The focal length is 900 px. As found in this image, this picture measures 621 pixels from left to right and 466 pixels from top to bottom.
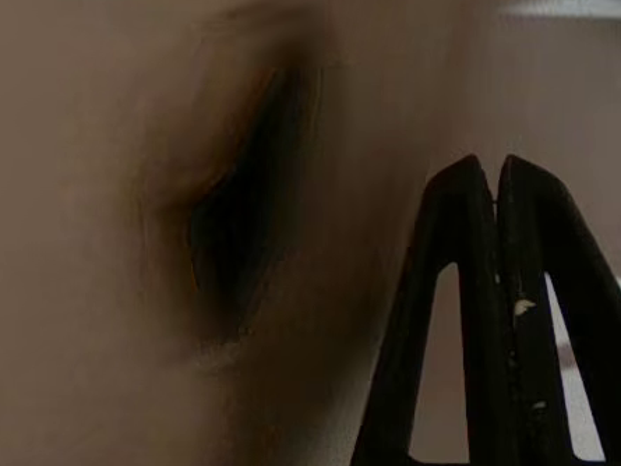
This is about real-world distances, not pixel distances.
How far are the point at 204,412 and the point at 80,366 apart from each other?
30mm

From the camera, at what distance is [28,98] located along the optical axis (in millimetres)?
194

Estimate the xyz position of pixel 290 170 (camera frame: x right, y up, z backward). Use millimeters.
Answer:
(-3, 12, -179)

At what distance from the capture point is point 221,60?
17.5 centimetres

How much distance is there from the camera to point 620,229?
0.609 ft

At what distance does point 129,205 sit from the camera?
191mm

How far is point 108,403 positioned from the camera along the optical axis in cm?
21.1

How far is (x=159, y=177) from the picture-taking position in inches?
7.37

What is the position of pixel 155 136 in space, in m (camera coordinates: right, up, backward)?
(-0.030, 0.019, -0.184)

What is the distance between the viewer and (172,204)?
189mm

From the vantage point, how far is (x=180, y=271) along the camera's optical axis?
194mm

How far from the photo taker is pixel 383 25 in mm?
165

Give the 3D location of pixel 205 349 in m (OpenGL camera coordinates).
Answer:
(-0.021, -0.025, -0.198)
